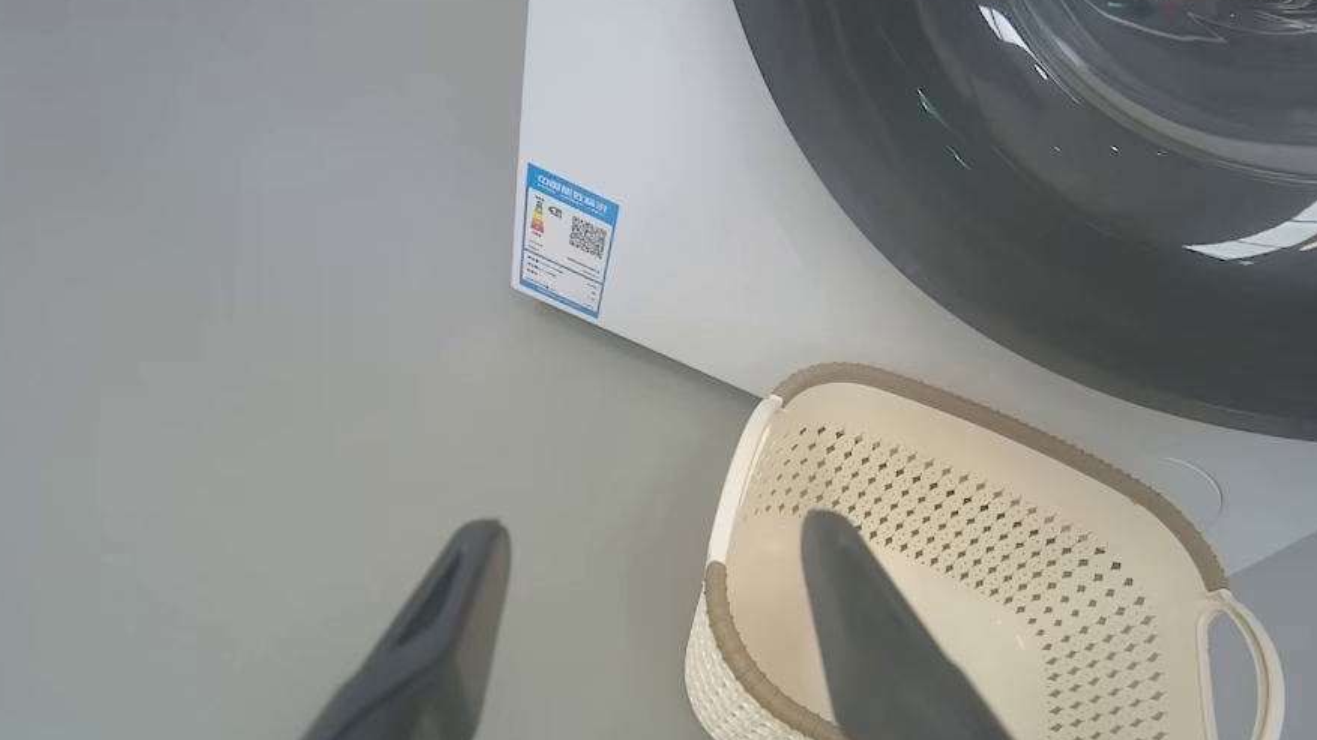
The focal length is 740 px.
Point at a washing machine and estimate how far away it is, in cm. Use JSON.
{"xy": [678, 107], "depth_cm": 39.2}
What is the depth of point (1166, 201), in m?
0.31
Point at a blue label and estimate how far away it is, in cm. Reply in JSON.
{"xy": [568, 239], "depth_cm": 48.9}
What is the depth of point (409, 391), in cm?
49.2
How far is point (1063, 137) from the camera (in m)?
0.31
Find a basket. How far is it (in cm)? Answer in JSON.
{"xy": [1023, 482], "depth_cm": 43.9}
